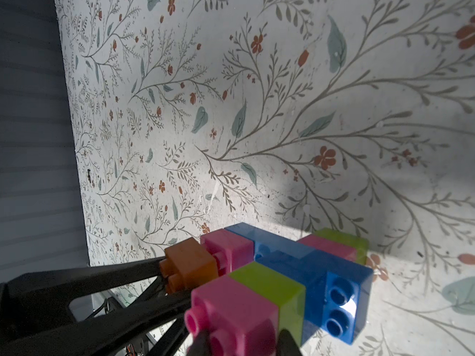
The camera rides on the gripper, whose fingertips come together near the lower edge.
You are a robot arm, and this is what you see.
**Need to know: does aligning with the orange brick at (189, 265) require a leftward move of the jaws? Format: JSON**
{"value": true}

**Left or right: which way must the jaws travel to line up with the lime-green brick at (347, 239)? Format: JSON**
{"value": "right"}

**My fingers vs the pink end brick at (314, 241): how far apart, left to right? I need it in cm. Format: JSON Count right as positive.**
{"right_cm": 4.1}

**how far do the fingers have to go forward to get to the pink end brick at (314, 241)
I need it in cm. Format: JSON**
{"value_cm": 6.7}

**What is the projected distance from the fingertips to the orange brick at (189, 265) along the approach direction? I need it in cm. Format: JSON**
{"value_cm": 4.1}

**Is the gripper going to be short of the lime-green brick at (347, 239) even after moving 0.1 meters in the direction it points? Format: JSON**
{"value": false}

